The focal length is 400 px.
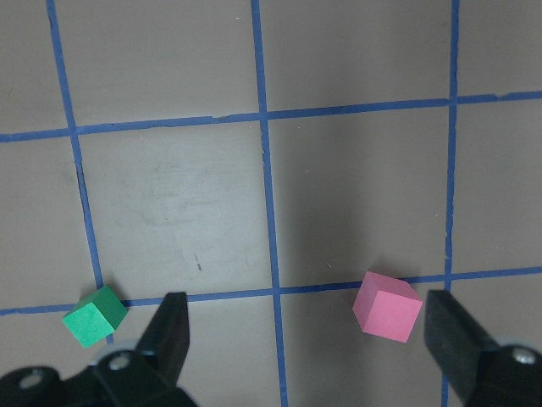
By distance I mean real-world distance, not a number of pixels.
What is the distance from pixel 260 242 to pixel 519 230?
0.351 m

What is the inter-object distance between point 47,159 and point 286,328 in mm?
385

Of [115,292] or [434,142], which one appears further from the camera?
[115,292]

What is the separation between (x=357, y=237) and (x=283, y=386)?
247 millimetres

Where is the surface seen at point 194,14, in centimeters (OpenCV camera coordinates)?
(-9.7, -21.9, 46.4)

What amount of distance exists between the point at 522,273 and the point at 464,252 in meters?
0.091

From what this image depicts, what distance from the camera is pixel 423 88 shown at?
0.490 meters

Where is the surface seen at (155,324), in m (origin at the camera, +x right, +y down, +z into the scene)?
(-0.037, 0.037, 0.119)

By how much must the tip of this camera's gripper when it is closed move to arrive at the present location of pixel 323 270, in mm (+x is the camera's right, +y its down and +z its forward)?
(51, 54, 381)

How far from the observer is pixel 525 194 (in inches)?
20.64

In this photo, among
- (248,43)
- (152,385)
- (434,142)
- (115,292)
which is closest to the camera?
(152,385)

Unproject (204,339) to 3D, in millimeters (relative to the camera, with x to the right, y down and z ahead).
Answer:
(-103, 194, 558)

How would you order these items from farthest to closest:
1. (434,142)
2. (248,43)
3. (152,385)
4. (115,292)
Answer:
(115,292) > (434,142) > (248,43) > (152,385)

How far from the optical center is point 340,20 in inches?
18.50

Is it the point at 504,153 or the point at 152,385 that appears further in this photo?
the point at 504,153

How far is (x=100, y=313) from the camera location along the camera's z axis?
49.4cm

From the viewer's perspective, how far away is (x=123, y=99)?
1.585ft

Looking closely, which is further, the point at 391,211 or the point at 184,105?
the point at 391,211

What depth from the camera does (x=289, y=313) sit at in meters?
0.552

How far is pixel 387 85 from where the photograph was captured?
0.488 meters

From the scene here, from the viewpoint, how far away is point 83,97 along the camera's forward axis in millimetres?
481

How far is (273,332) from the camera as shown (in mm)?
559

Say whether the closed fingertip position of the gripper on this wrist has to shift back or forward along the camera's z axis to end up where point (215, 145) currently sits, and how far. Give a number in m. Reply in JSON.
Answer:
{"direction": "forward", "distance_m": 0.339}

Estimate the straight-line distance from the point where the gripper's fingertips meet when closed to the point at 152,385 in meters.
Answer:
0.082

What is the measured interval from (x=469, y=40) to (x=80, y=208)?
0.530 metres

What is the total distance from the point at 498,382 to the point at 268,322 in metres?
0.489

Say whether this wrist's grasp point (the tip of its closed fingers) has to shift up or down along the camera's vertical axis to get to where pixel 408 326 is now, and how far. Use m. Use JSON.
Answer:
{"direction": "down", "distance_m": 0.116}
